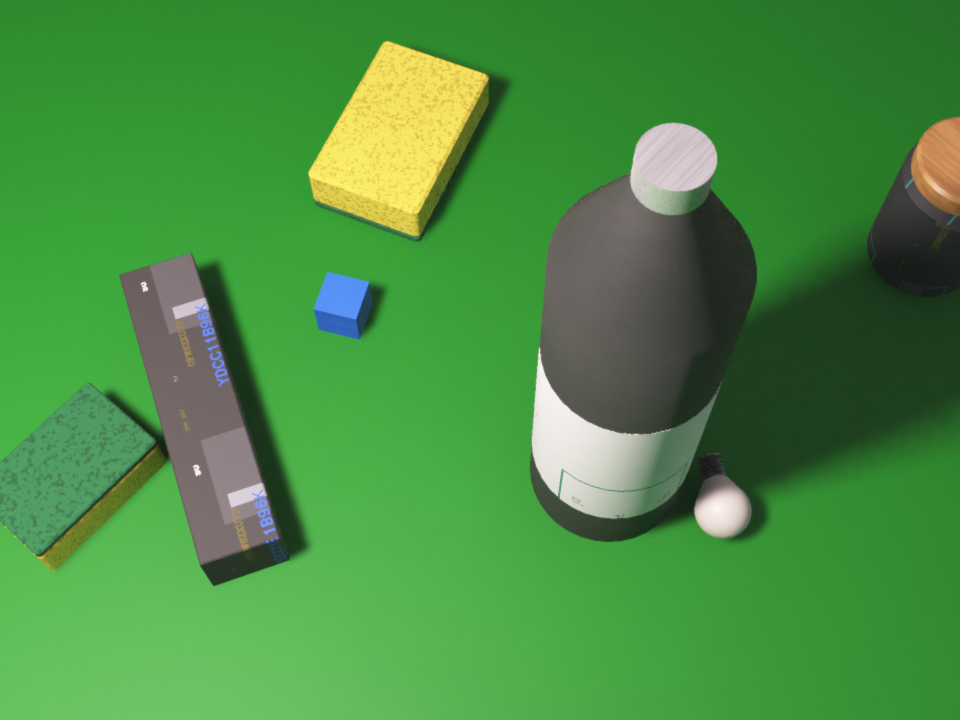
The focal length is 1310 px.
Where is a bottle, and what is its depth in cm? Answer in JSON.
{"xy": [636, 337], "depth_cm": 52.5}
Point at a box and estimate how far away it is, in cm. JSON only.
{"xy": [203, 421], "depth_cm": 72.9}
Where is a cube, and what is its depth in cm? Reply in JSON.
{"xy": [343, 305], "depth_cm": 77.6}
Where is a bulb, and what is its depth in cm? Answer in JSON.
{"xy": [720, 501], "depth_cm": 71.7}
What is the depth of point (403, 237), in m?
0.826
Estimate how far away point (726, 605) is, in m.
0.723
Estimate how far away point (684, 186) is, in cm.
47.3
